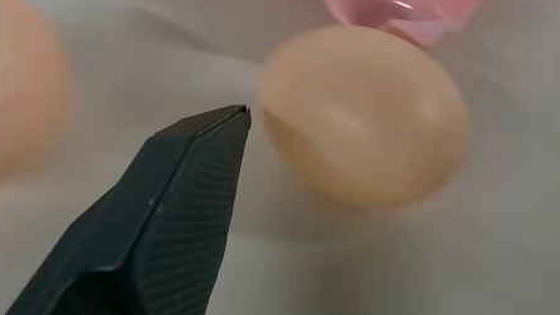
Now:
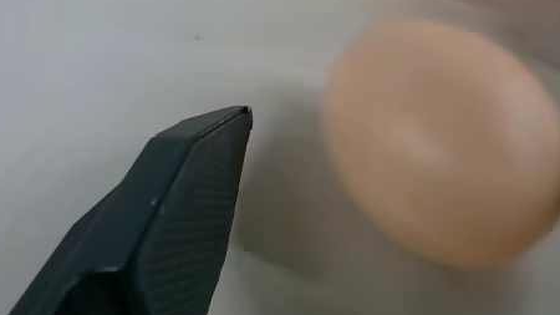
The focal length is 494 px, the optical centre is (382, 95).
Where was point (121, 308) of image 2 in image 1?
on the gripper
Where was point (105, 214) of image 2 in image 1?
on the gripper
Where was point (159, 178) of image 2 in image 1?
on the gripper
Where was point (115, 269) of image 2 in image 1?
on the gripper
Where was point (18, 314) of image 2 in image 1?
on the gripper
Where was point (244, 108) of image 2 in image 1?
on the gripper
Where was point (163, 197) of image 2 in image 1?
on the gripper
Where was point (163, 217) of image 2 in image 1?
on the gripper
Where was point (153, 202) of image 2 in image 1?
on the gripper
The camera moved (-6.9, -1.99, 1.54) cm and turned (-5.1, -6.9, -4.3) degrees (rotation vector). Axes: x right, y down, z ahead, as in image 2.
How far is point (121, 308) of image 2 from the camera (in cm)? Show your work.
Same point in image 1: it moves with the camera, so can't triangulate
Estimated depth ≈ 5.8 cm
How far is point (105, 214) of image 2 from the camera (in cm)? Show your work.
Same point in image 1: it moves with the camera, so can't triangulate
Estimated depth ≈ 6.2 cm
